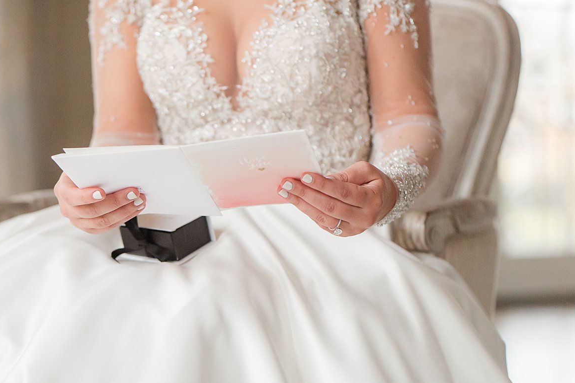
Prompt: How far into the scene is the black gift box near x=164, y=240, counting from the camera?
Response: It's roughly 38.6 in from the lens.

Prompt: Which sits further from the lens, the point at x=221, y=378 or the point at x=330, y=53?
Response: Farther: the point at x=330, y=53

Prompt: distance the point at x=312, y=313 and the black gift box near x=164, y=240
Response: Somewhere around 6.4 in.

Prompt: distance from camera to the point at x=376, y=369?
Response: I'd estimate 34.3 in.

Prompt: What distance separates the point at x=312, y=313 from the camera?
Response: Roughly 35.9 in.

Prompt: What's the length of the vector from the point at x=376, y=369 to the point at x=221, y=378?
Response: That's roughly 5.2 in.

